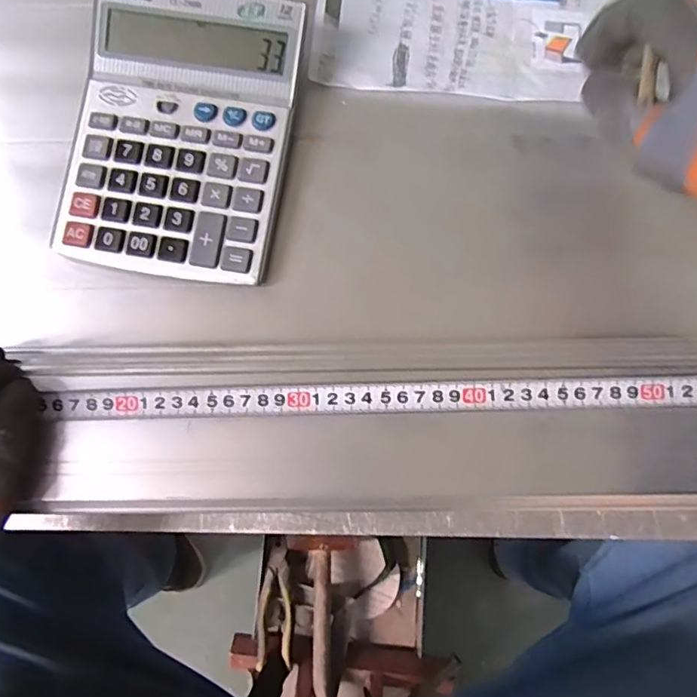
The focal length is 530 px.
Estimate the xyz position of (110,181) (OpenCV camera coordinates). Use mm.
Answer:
(-160, -112, 349)

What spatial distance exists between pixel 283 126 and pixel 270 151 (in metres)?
0.021

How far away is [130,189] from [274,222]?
99 millimetres

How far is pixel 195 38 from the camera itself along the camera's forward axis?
358 millimetres

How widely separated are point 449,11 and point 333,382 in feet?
0.979

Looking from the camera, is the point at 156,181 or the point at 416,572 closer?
the point at 156,181

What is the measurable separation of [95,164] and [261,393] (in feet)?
0.652

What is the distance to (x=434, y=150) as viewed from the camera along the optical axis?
14.88 inches

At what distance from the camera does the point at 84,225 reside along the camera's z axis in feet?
1.140

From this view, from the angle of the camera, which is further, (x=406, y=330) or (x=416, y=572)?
(x=416, y=572)

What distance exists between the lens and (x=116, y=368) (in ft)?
1.028

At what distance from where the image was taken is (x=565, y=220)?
378mm

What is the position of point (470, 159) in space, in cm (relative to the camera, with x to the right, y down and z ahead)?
(8.6, -13.4, 38.0)

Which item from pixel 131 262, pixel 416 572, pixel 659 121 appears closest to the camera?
pixel 659 121

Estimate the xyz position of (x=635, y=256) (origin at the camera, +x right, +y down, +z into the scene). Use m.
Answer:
(0.195, -0.063, 0.372)

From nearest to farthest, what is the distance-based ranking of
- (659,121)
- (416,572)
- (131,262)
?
(659,121) < (131,262) < (416,572)

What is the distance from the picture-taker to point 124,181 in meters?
0.349

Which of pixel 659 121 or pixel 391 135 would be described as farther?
pixel 391 135

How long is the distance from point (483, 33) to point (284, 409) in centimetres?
31.5

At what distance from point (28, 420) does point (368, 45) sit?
0.343 metres

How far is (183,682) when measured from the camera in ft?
1.494

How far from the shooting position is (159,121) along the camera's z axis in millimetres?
356

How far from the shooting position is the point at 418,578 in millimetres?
790
